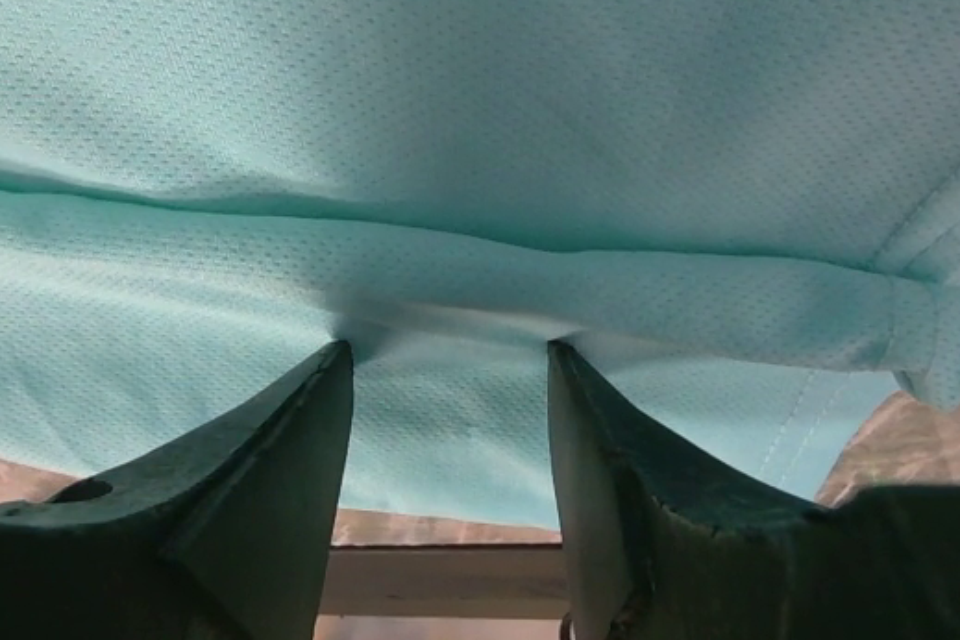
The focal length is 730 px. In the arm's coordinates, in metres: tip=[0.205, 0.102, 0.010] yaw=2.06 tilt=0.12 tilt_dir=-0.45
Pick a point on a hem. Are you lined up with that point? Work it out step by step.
Hem: at (607, 282)
Going straight down, the gripper lands at: (447, 358)
Error right in the picture ~ 0.028 m
Error up in the picture ~ 0.031 m
Picture right, in the arm's axes = (cos(yaw), sin(yaw)) = (cos(2.06), sin(2.06)) = (-0.470, 0.883)
Picture up, in the arm's axes = (-sin(yaw), cos(yaw)) = (-0.883, -0.470)
Move = error right * picture right + error up * picture up = 0.028 * (-0.470, 0.883) + 0.031 * (-0.883, -0.470) = (-0.041, 0.010) m
Target = tip + move = (0.205, 0.102) + (-0.041, 0.010) = (0.164, 0.112) m
Length of the move = sqrt((-0.041)**2 + 0.010**2) = 0.042 m
Lined up (within 0.02 m)? 0.042 >= 0.02, so no
